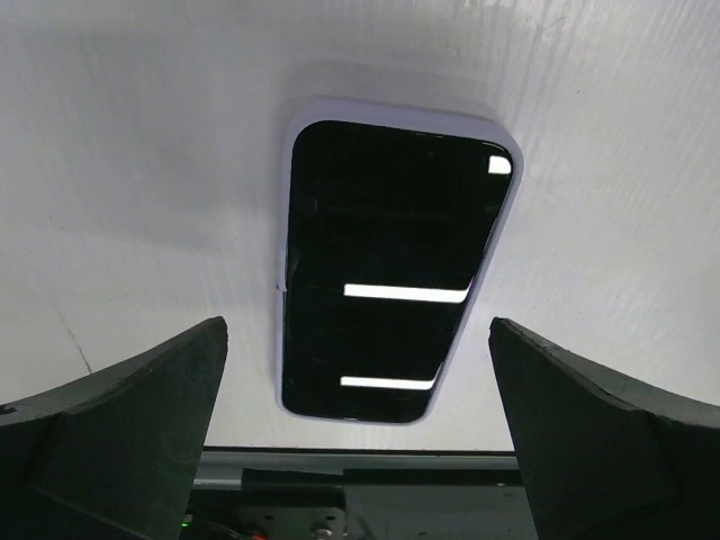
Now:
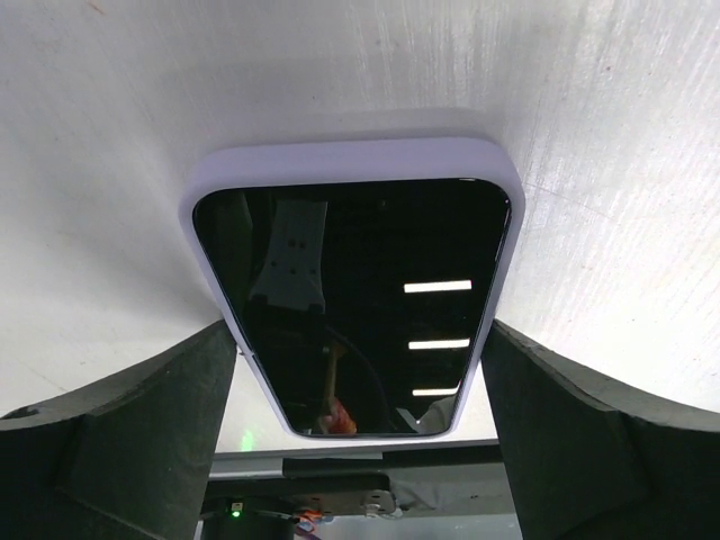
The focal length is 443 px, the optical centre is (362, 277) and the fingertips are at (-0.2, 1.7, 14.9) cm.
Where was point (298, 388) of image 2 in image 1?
[309, 343]
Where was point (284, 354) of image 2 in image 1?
[309, 299]
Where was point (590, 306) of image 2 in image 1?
[551, 292]
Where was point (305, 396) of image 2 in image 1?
[311, 355]
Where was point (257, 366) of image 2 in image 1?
[282, 310]
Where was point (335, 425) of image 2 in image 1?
[325, 402]
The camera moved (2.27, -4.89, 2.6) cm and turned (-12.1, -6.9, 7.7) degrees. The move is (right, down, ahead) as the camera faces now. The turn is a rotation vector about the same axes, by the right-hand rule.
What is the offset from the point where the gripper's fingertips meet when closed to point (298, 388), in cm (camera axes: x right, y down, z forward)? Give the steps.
Same point in image 1: (309, 343)
Lens distortion: small
Corrected for the turn = (309, 343) rotated by (12.1, 6.9, -7.7) degrees = (366, 252)
Shift in y = 252 - 388 = -136 px
Pixels from centre = 252 - 277 = -25 px
Depth = (focal length × move down - pixels from centre × move ahead) / shift = (443 × (-4.89) - (-25) × 2.6) / (-136) = (-2166.27 - (-65)) / (-136) = -2101.27 / (-136) = 15.5 cm
Right of the camera = (x - centre x) × depth / focal length = (298 - 362) × 15.5 / 443 = -2.2 cm
Down from the camera = (y - centre y) × depth / focal length = (388 - 277) × 15.5 / 443 = 3.9 cm
Offset = (right, down, depth) - fingertips = (-2.2, 3.9, 15.5) - (-0.2, 1.7, 14.9) = (-2.0, 2.2, 0.6) cm
Would the fingertips close on that exact spot? maybe
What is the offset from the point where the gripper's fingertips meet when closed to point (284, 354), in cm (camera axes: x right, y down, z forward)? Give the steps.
Same point in image 1: (309, 299)
Lens distortion: small
Corrected for the turn = (309, 299) rotated by (12.1, 6.9, -7.7) degrees = (359, 209)
Shift in y = 209 - 354 = -145 px
Pixels from centre = 209 - 277 = -68 px
Depth = (focal length × move down - pixels from centre × move ahead) / shift = (443 × (-4.89) - (-68) × 2.6) / (-145) = (-2166.27 - (-176.8)) / (-145) = -1989.47 / (-145) = 13.7 cm
Right of the camera = (x - centre x) × depth / focal length = (284 - 362) × 13.7 / 443 = -2.4 cm
Down from the camera = (y - centre y) × depth / focal length = (354 - 277) × 13.7 / 443 = 2.4 cm
Offset = (right, down, depth) - fingertips = (-2.4, 2.4, 13.7) - (-0.2, 1.7, 14.9) = (-2.2, 0.7, -1.2) cm
Would the fingertips close on that exact spot? maybe
